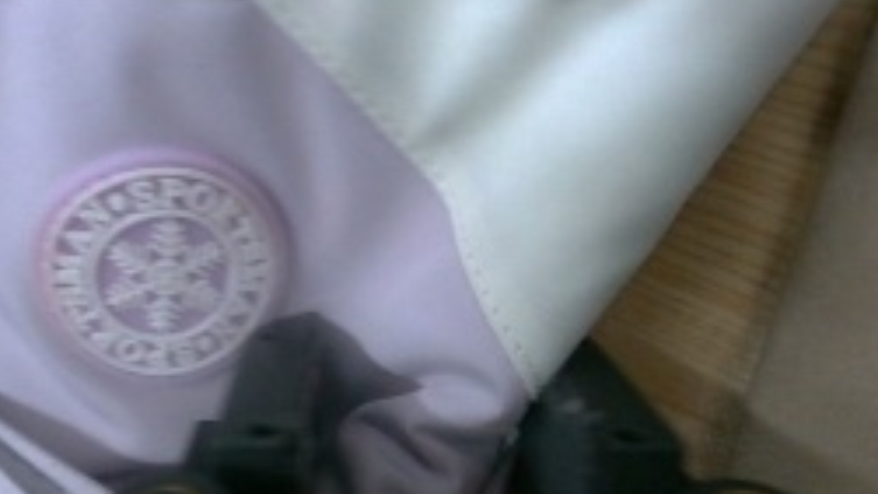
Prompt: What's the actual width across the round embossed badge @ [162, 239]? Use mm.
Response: 28 millimetres

